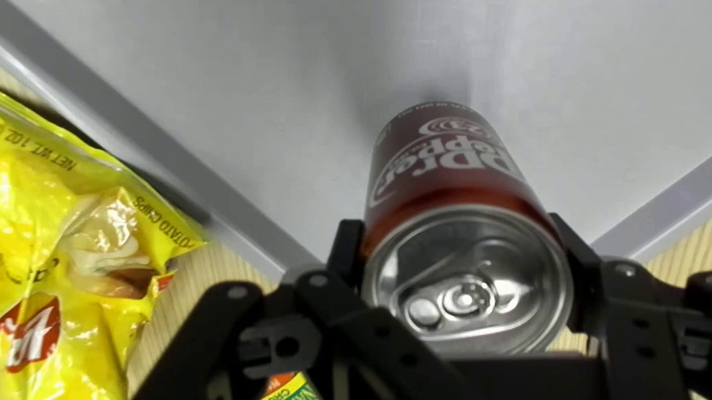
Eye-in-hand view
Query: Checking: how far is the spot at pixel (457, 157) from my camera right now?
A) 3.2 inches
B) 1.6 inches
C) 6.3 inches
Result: C
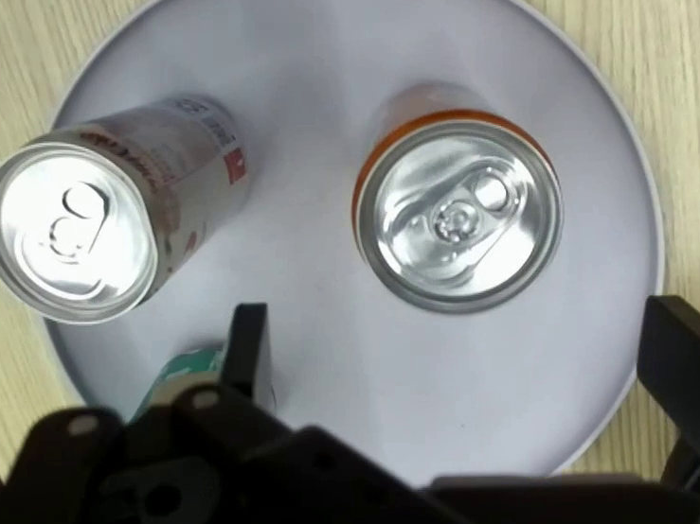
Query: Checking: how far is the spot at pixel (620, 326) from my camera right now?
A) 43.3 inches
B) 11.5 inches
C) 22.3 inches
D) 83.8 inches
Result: B
